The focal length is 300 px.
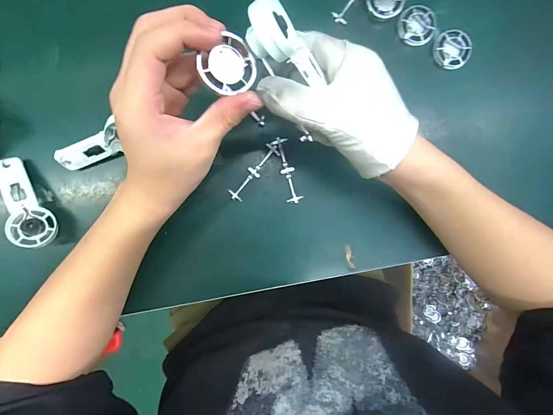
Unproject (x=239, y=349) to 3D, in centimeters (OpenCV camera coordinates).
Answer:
(-4.8, 18.3, 39.0)

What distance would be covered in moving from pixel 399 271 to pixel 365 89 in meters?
0.625

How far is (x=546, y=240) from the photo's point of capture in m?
0.264

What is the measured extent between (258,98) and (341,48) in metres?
0.074

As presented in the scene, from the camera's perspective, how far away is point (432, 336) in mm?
1108

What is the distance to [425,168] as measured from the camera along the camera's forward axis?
9.10 inches

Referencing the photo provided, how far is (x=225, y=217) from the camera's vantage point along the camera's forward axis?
1.095 ft

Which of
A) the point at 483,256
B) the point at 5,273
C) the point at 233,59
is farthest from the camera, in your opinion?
the point at 5,273

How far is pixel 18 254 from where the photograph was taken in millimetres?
367

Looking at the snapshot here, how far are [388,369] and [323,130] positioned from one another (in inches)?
11.07

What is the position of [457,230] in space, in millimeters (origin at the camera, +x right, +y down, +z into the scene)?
(160, 21, 266)

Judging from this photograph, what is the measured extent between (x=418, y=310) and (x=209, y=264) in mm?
1032

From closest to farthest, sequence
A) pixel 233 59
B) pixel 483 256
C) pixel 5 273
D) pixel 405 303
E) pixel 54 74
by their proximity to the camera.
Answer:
pixel 233 59
pixel 483 256
pixel 54 74
pixel 5 273
pixel 405 303

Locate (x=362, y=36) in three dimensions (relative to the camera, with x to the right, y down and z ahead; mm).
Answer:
(99, -196, 345)

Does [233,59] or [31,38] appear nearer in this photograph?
[233,59]

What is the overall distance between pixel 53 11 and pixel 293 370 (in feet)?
1.510

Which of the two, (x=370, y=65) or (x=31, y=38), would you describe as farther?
(x=31, y=38)

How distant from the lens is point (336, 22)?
323 millimetres

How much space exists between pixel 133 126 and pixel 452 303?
1.254m

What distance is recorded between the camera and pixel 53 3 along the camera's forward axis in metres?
0.307

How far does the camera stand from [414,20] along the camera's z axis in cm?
32.3

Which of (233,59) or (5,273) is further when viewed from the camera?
(5,273)

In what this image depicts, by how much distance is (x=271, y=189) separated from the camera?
13.02 inches
